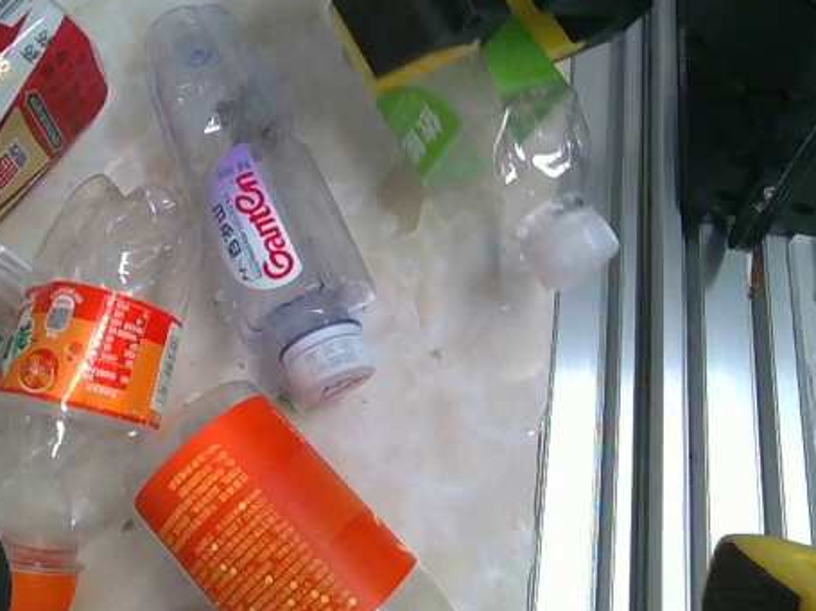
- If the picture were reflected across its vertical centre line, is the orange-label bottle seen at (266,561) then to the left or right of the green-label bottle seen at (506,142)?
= right
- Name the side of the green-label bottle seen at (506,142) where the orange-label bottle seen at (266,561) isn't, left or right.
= right
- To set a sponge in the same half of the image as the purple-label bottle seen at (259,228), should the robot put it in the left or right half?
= left
